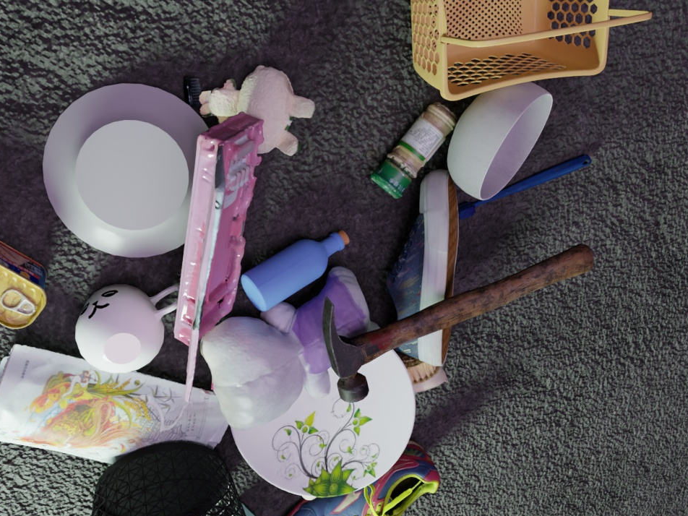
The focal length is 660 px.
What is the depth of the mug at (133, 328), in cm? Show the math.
Edges: (75, 329), (164, 329)
Physical span ≈ 9.5 cm
Apparent span = 164 - 75 = 89 px
Distance from the camera = focal length × physical span / apparent span = 660 × 9.5 / 89 = 70.4 cm
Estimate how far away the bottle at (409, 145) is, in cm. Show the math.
Edges: (446, 107), (382, 189)
Physical span ≈ 11.5 cm
Apparent span = √((446 - 382)² + (189 - 107)²) = 104 px
Distance from the camera = focal length × physical span / apparent span = 660 × 11.5 / 104 = 73.0 cm
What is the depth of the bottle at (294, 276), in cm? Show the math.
Edges: (247, 297), (346, 237)
Physical span ≈ 13.0 cm
Apparent span = √((346 - 247)² + (297 - 237)²) = 116 px
Distance from the camera = focal length × physical span / apparent span = 660 × 13.0 / 116 = 74.0 cm
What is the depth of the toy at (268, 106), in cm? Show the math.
Edges: (203, 91), (294, 154)
Physical span ≈ 11.1 cm
Apparent span = √((294 - 203)² + (154 - 91)²) = 111 px
Distance from the camera = focal length × physical span / apparent span = 660 × 11.1 / 111 = 66.0 cm
